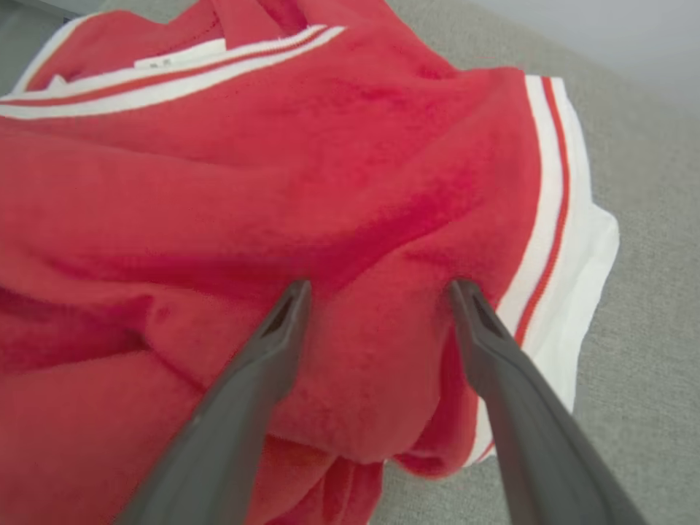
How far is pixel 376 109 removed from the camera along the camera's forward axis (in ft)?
0.464

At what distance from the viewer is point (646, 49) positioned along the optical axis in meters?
0.298

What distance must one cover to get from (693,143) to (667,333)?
11.4 centimetres

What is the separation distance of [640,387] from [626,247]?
0.060m

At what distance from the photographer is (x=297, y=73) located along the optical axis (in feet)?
0.485

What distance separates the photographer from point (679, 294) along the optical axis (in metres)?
0.146

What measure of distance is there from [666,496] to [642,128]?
0.171 m

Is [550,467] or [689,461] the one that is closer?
[550,467]

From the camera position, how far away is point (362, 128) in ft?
0.450

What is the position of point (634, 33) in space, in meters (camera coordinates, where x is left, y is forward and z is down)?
(-0.260, 0.293, -0.210)

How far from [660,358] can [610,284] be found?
36 millimetres

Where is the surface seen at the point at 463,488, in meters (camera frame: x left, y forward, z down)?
(-0.039, 0.123, 0.079)

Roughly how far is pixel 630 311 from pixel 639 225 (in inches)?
1.67

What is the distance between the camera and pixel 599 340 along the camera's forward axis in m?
0.137

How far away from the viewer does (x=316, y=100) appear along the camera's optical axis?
142 millimetres

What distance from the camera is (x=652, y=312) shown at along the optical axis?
0.142 m

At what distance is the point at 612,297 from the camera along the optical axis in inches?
5.60

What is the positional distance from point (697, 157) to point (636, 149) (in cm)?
4.2

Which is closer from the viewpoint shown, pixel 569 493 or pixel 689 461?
pixel 569 493

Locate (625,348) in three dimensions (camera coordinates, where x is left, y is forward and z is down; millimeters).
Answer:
(-112, 137, 36)
